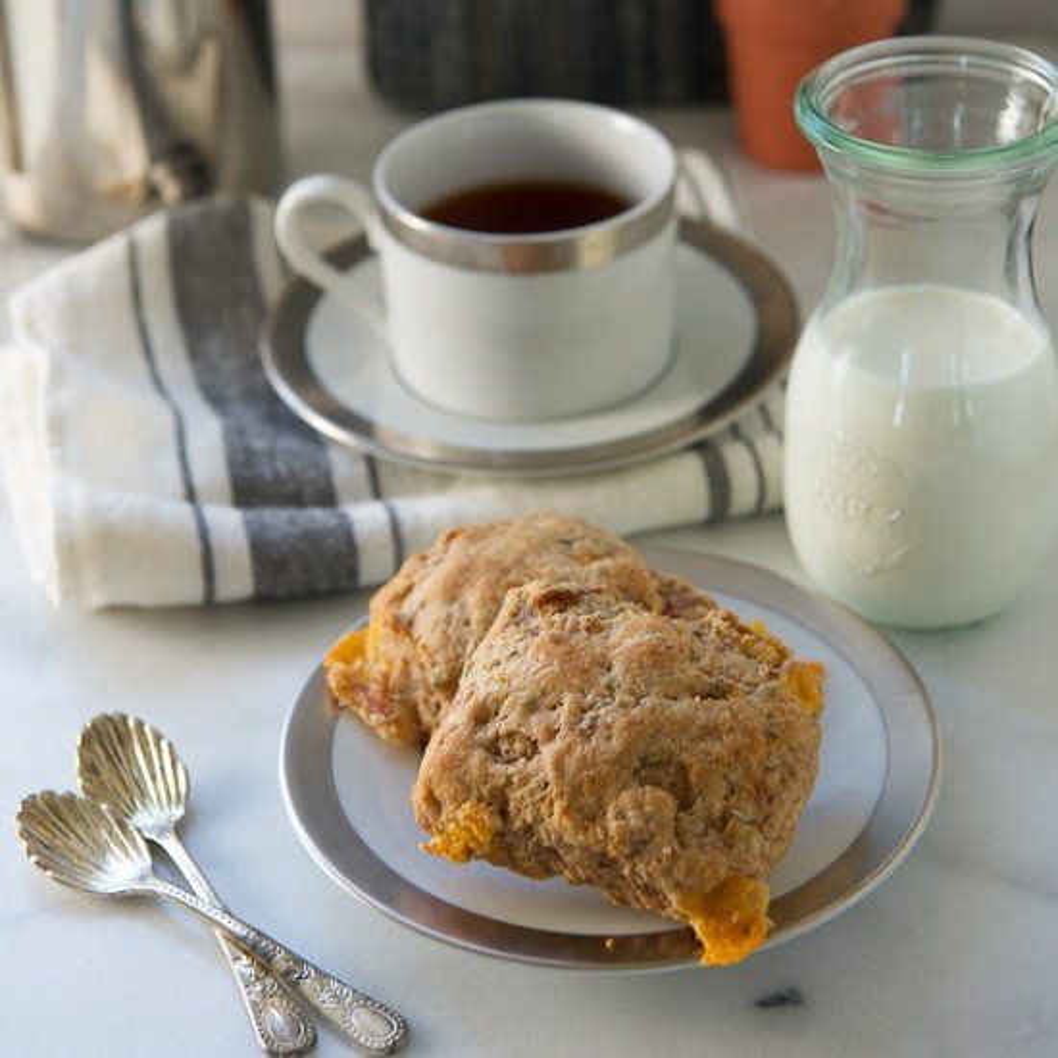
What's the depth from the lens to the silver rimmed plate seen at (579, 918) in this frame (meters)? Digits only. 0.636
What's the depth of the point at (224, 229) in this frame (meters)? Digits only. 0.896
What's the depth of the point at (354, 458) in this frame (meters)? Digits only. 0.811
